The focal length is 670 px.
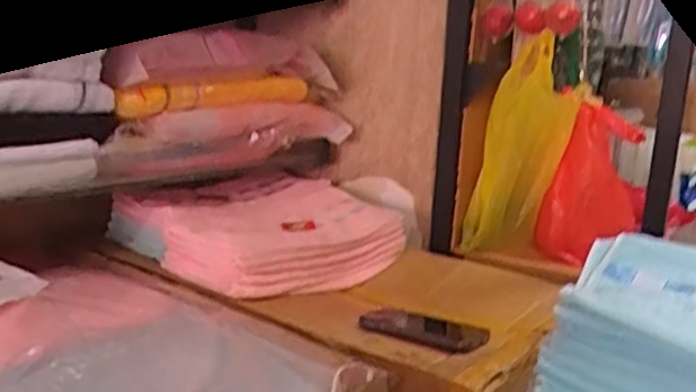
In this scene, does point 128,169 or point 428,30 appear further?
point 428,30

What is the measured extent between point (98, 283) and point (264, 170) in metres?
0.372

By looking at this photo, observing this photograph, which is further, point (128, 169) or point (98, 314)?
point (128, 169)

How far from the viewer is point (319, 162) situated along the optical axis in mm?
1244

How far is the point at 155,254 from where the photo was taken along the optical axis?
43.04 inches

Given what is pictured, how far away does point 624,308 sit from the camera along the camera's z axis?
1.664 feet

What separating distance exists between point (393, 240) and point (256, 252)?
24.8 cm

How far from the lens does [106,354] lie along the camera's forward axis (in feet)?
2.323

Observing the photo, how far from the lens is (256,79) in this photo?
1093 mm

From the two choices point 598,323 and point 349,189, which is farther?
point 349,189

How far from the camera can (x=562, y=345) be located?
0.528 meters

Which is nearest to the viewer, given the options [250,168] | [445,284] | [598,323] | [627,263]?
[598,323]

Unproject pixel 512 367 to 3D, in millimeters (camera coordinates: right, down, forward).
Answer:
(175, 182, 706)

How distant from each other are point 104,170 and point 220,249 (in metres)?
0.208

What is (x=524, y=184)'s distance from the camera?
3.670 ft

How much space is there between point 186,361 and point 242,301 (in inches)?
7.00

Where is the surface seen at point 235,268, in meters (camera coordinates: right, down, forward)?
(-0.146, 0.094, 0.867)

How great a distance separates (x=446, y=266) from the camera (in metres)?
1.069

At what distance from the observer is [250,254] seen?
894 mm

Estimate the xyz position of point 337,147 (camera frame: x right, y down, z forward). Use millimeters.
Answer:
(-19, -87, 1183)

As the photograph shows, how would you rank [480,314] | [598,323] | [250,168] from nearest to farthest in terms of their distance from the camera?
1. [598,323]
2. [480,314]
3. [250,168]

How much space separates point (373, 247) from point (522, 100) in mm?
343

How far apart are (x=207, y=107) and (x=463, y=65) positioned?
1.377 ft
